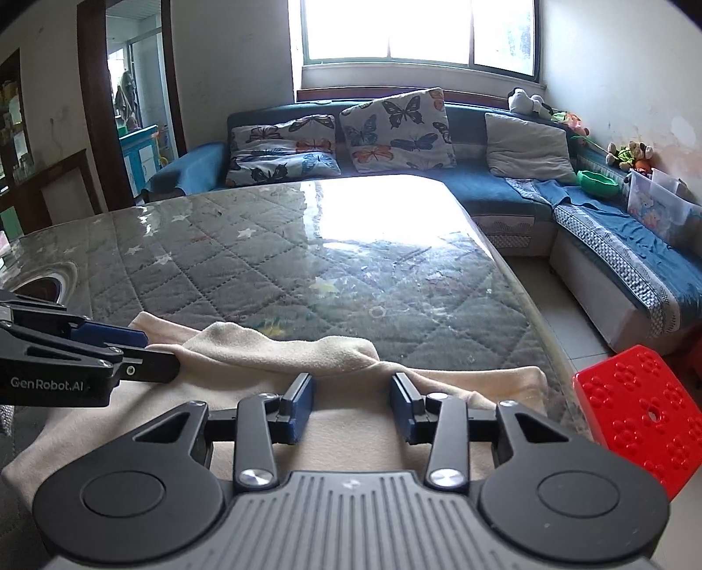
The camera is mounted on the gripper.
Can you tell how far point (418,39) is from the camera?
=> 6.5ft
How far does the blue corner sofa located at (504,197) lie from the point of view of this shot?
=> 4.4ft
Depth estimate for point (442,122), please.
=> 5.2ft
The blue corner sofa located at (504,197) and point (255,226): distance?
=> 4.4ft
3ft — is point (134,205) closer than that to the camera?
=> No
in the picture how much farther away point (465,146) is than point (261,175)
=> 0.8ft
